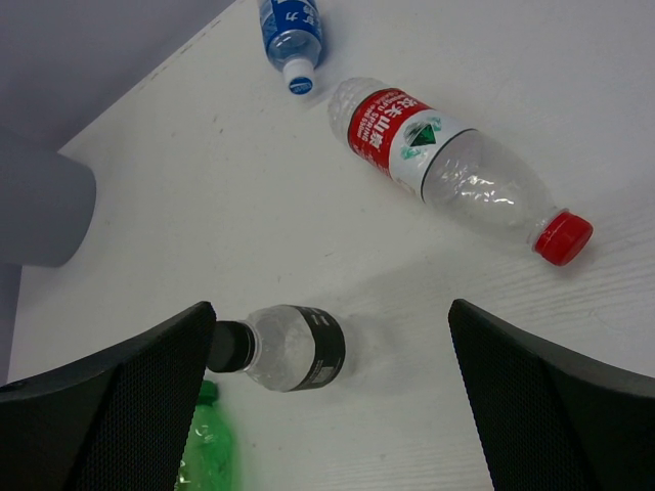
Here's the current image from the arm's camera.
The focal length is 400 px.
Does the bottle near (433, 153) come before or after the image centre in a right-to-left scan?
Before.
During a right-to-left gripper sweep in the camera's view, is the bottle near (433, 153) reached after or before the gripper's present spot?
Before.
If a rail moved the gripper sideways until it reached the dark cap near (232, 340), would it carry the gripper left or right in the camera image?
Left.
